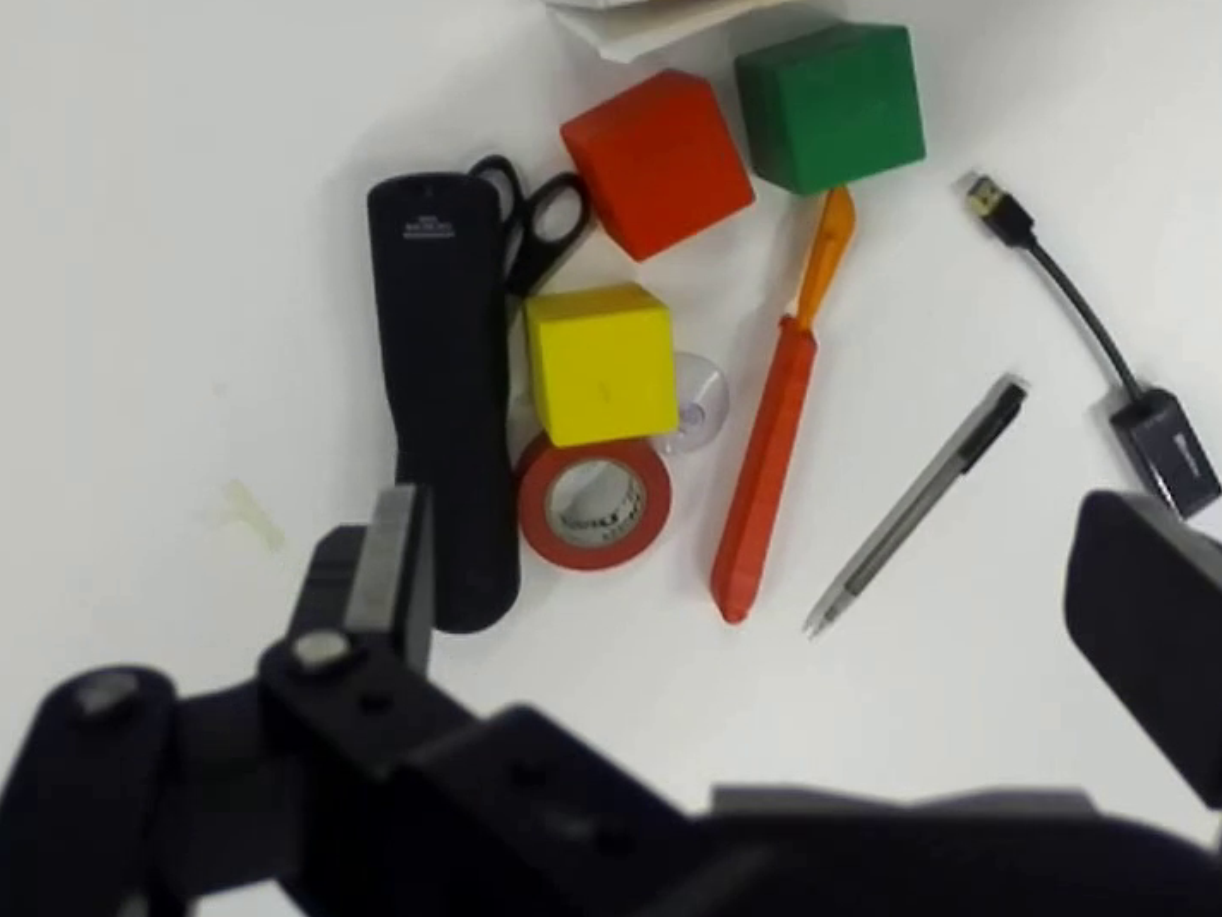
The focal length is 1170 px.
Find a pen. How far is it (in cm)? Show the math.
Position in the image: (913, 512)
Opposite edges: (809, 635), (1021, 380)
Size in the image = √((1021 − 809)² + (635 − 380)²) = 332 px
Actual size ≈ 14.9 cm
Depth = focal length × actual size / size in the image = 1170 × 14.9 / 332 = 52.5 cm
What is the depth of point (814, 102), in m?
0.416
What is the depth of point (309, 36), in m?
0.432
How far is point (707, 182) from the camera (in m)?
0.420
